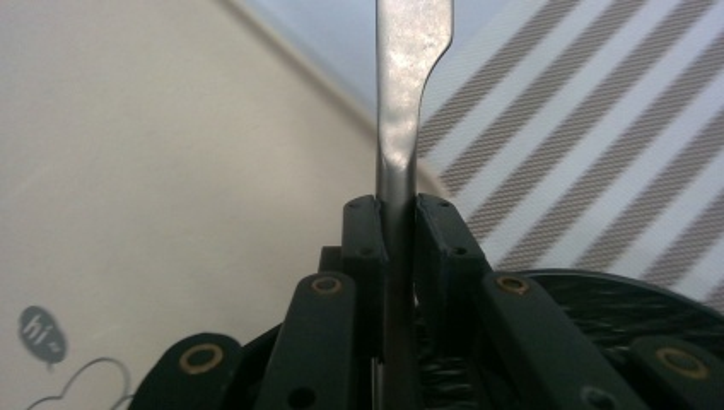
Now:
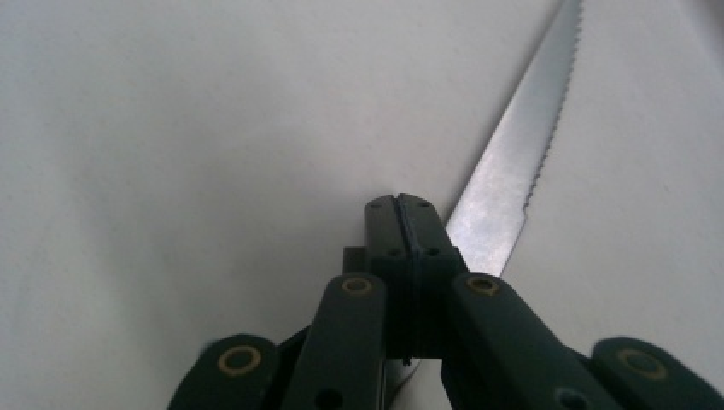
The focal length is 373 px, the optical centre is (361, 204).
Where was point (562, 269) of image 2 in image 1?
[222, 196]
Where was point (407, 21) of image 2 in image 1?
[104, 93]
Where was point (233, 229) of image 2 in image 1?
[35, 243]
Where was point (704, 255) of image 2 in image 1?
[298, 158]
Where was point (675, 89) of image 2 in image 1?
[256, 74]
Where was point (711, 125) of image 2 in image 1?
[280, 85]
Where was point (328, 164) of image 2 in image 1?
[80, 187]
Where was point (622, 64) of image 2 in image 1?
[224, 71]
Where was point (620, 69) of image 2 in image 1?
[224, 74]
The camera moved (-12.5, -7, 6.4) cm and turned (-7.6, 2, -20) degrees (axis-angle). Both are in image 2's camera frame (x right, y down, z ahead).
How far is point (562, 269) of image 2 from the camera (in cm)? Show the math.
Same point in image 1: (222, 196)
Lens distortion: small
With the camera's turn undone = (222, 196) rotated by (7.6, -2, 20) degrees = (224, 95)
Shift in x = 224 − 562 = -338 px
Pixels from centre = 224 − 361 = -137 px
Depth = (focal length × move right − pixels from centre × move ahead) ÷ shift = (373 × (-12.5) − (-137) × 6.4) ÷ (-338) = (-4662.5 − (-876.8)) ÷ (-338) = -3785.7 ÷ (-338) = 11.2 cm
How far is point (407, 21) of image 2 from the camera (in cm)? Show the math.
Same point in image 1: (104, 93)
Lens distortion: small
With the camera's turn undone = (104, 93) rotated by (7.6, -2, 20) degrees = (134, -59)
Shift in x = 134 − 407 = -273 px
Pixels from centre = 134 − 361 = -227 px
Depth = (focal length × move right − pixels from centre × move ahead) ÷ shift = (373 × (-12.5) − (-227) × 6.4) ÷ (-273) = (-4662.5 − (-1452.8)) ÷ (-273) = -3209.7 ÷ (-273) = 11.8 cm
